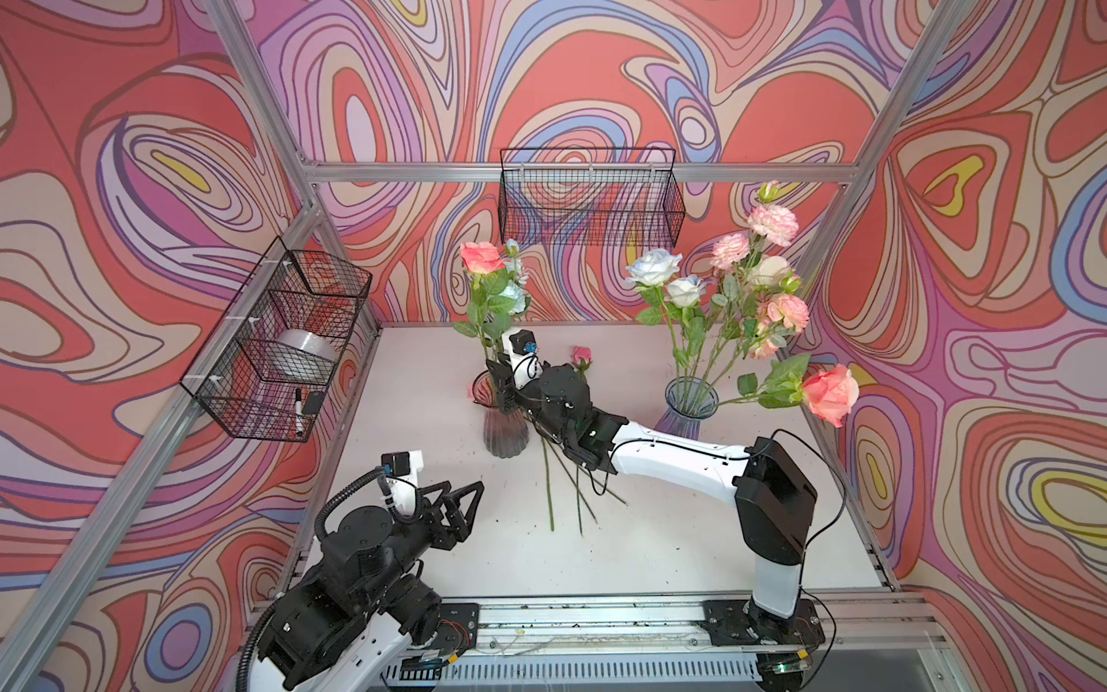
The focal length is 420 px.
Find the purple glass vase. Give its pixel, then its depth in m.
(689, 401), 0.846 m
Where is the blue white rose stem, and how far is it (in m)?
(682, 294), 0.744 m
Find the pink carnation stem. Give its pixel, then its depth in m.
(739, 253), 0.699 m
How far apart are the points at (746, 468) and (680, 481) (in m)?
0.09
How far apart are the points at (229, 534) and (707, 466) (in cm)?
78.7
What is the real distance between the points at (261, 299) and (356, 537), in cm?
51.1
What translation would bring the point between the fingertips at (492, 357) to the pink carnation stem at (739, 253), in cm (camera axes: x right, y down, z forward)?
41.7, -17.2, -6.0
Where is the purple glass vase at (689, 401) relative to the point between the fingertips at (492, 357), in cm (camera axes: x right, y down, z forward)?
38.1, 8.5, 8.7
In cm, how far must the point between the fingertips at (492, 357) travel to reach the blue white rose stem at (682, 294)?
35.5
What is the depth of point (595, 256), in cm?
112.0
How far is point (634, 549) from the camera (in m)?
0.84
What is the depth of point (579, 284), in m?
1.19
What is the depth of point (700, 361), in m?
0.82
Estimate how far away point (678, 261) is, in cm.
70.2
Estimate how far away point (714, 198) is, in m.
1.01
